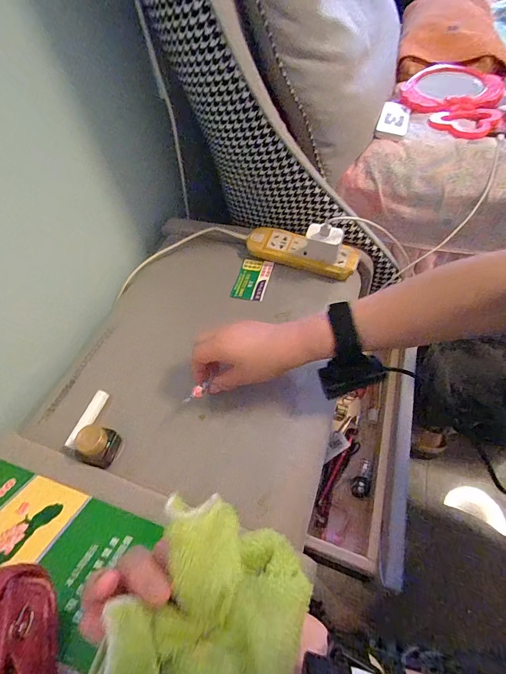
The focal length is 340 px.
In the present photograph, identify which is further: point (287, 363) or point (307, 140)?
point (307, 140)

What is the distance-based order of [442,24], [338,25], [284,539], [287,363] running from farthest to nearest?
[442,24], [338,25], [287,363], [284,539]

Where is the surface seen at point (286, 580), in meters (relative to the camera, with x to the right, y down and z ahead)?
(0.020, 0.148, 0.224)

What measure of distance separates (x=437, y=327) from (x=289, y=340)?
0.149 metres

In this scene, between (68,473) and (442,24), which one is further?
(442,24)

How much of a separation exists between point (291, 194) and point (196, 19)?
0.806 feet

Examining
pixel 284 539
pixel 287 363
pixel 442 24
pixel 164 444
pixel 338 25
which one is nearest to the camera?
pixel 284 539

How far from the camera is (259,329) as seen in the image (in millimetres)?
378

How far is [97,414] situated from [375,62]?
83.7 centimetres

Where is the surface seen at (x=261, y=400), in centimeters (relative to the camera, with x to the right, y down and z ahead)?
(1.0, 7.7, 43.4)

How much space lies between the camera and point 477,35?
82.1 cm

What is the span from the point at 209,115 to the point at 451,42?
2.661 ft

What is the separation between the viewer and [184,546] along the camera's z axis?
0.649ft

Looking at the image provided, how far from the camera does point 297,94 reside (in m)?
0.492

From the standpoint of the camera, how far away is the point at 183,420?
17.13 inches

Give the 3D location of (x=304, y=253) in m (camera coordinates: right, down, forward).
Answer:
(0.083, -0.135, 0.542)

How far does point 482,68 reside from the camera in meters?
0.688

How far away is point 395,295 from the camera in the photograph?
0.347 m

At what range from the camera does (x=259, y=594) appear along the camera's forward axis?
21.2 cm

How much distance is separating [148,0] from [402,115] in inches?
20.09

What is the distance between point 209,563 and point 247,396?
9.38 inches

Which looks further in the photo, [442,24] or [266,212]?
[442,24]

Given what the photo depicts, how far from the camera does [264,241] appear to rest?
0.560 meters
